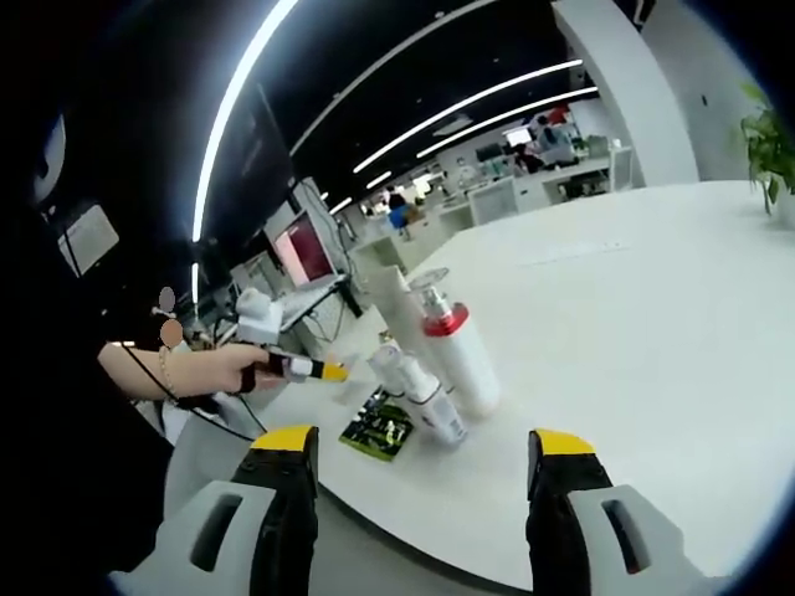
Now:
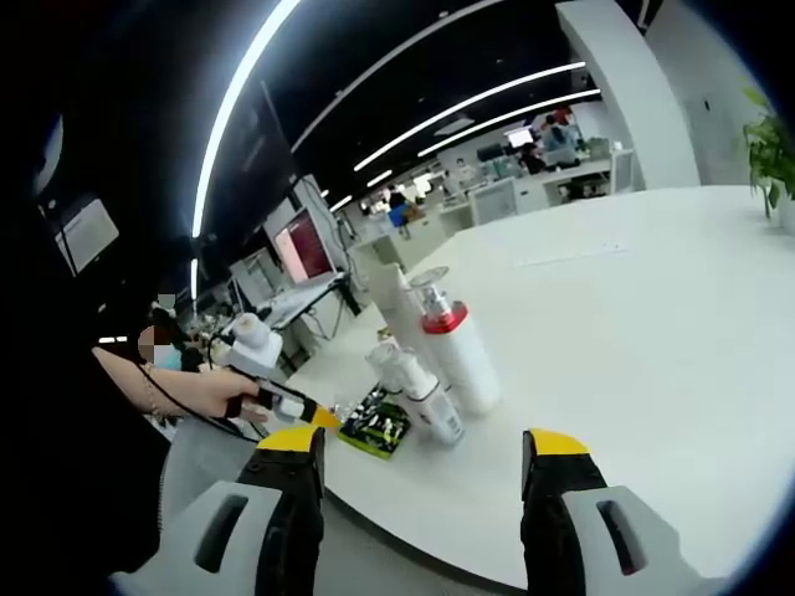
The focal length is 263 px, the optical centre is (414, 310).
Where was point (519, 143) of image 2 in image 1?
[518, 142]
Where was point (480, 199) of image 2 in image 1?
[479, 199]
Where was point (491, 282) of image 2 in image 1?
[492, 282]
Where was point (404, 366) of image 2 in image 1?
[405, 369]
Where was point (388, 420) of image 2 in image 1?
[390, 422]
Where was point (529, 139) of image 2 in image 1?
[528, 138]
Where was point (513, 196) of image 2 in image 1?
[513, 196]
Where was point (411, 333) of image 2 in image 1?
[412, 335]
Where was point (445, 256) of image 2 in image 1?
[445, 257]
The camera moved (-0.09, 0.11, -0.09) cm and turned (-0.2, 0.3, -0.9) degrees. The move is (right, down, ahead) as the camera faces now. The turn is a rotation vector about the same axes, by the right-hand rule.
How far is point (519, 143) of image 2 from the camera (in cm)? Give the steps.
In image 1: (518, 142)
Lens distortion: too large to triangulate
Estimated depth ≈ 408.7 cm
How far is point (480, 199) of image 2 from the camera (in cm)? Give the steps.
In image 1: (479, 199)
Lens distortion: too large to triangulate
Estimated depth ≈ 173.7 cm
